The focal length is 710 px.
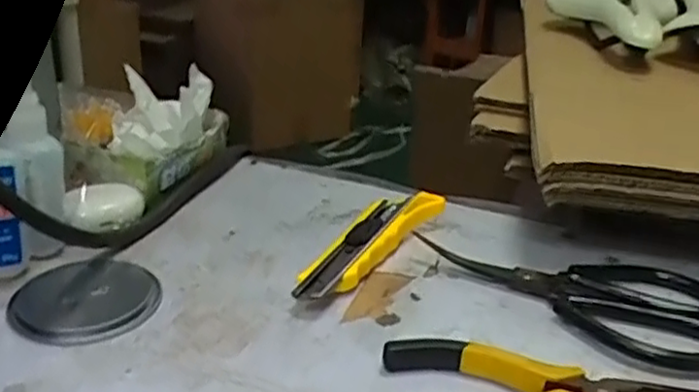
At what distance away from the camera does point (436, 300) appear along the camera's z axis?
16.98 inches

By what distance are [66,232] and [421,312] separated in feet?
0.714

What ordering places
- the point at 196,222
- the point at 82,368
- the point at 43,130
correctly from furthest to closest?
the point at 196,222, the point at 43,130, the point at 82,368

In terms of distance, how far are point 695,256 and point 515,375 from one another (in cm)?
21.6

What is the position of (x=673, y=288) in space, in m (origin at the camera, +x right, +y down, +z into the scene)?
(0.201, 0.058, 0.443)

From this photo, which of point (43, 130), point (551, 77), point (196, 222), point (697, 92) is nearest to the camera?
point (43, 130)

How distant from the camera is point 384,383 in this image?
358 mm

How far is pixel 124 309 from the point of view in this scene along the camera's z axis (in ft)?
1.324

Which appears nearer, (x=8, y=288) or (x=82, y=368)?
(x=82, y=368)

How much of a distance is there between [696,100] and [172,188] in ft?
1.594

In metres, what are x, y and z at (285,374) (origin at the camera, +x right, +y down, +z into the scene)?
(-0.032, 0.091, 0.363)

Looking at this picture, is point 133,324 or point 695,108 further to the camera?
point 695,108

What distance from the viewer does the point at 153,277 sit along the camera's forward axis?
1.443 ft

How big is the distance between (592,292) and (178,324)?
24.6 centimetres

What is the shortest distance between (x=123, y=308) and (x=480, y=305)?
208 mm

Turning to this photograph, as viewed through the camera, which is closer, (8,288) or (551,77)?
(8,288)

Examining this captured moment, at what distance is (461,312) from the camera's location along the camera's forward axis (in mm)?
417

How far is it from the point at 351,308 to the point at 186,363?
0.335 feet

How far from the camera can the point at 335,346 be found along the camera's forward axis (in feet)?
1.265

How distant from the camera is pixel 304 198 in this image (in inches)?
22.11

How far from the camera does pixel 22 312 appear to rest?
398mm

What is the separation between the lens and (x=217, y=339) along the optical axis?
38.8 cm

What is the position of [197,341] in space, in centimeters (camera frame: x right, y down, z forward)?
(-8.3, 7.9, 38.8)
